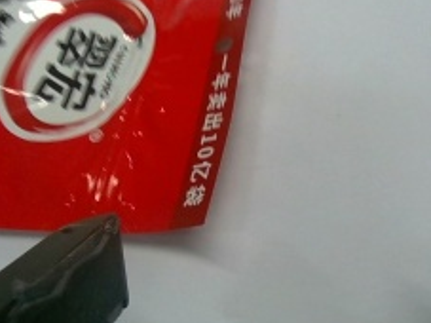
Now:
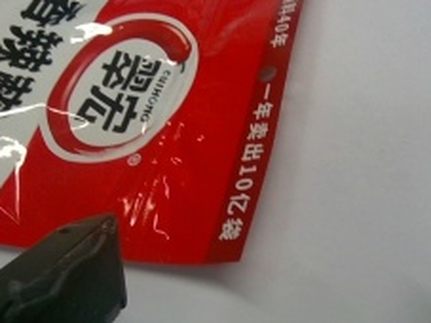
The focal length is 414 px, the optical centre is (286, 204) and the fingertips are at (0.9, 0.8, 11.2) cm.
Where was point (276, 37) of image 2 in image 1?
[231, 8]
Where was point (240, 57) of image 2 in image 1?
[196, 30]
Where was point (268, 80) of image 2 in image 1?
[225, 51]
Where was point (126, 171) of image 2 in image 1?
[88, 148]
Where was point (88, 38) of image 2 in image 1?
[40, 16]
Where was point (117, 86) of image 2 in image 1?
[74, 63]
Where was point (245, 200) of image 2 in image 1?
[207, 167]
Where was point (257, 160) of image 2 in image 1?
[217, 129]
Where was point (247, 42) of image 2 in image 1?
[203, 15]
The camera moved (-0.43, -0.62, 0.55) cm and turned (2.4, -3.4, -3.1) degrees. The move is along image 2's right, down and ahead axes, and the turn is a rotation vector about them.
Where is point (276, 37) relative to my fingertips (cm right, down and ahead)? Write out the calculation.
In image 1: (231, 8)
Lens distortion: small
With the camera's turn undone = (231, 8) rotated by (-2.4, 3.4, 3.1) degrees = (267, 28)
Disparity in x = 267 - 276 = -9 px, too small to triangulate
Depth by eye ~ 17.2 cm
Right of the camera = (x - centre x) * depth / focal length = (276 - 286) * 17.2 / 414 = -0.4 cm
Down from the camera = (y - centre y) * depth / focal length = (37 - 204) * 17.2 / 414 = -6.9 cm
Offset = (right, down, depth) - fingertips = (-0.4, -6.9, 17.2) - (0.9, 0.8, 11.2) = (-1.3, -7.7, 6.0) cm
Between the fingers? no
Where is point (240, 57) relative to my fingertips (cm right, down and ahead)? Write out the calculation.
In image 1: (196, 30)
Lens distortion: small
With the camera's turn undone = (196, 30) rotated by (-2.4, 3.4, 3.1) degrees = (231, 48)
Disparity in x = 231 - 240 = -9 px, too small to triangulate
Depth by eye ~ 17.3 cm
Right of the camera = (x - centre x) * depth / focal length = (240 - 286) * 17.3 / 414 = -1.9 cm
Down from the camera = (y - centre y) * depth / focal length = (57 - 204) * 17.3 / 414 = -6.1 cm
Offset = (right, down, depth) - fingertips = (-1.9, -6.1, 17.3) - (0.9, 0.8, 11.2) = (-2.8, -6.9, 6.1) cm
Between the fingers? no
